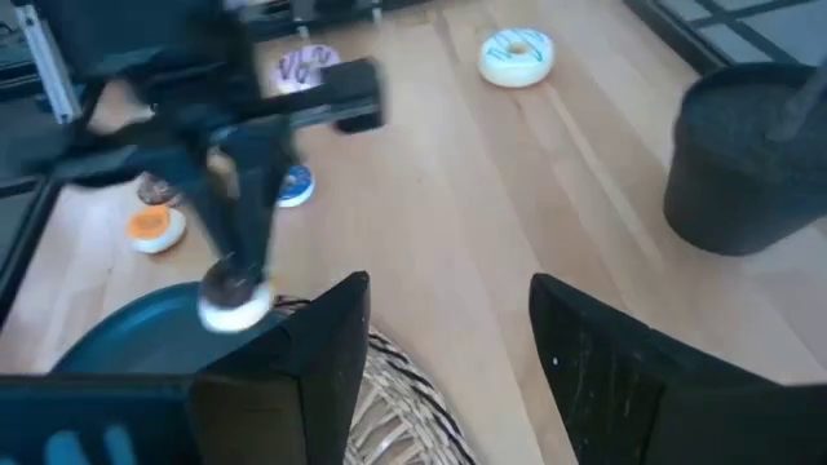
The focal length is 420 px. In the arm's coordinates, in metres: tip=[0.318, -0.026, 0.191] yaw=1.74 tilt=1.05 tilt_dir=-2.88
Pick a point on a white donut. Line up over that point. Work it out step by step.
White donut: at (518, 51)
Where the gripper would land: (476, 461)
Error right in the picture: about 0.084 m
Error up in the picture: about 0.399 m
Picture right, in the arm's axes = (cos(yaw), sin(yaw)) = (cos(1.74), sin(1.74)) = (-0.168, 0.986)
Picture up, in the arm's axes = (-sin(yaw), cos(yaw)) = (-0.986, -0.168)
Move = error right * picture right + error up * picture up = 0.084 * (-0.168, 0.986) + 0.399 * (-0.986, -0.168) = (-0.408, 0.016) m
Target = tip + move = (0.318, -0.026) + (-0.408, 0.016) = (-0.090, -0.010) m
Length of the move = sqrt((-0.408)^2 + 0.016^2) = 0.408 m
Already lined up (within 0.02 m)? 0.408 >= 0.02, so no
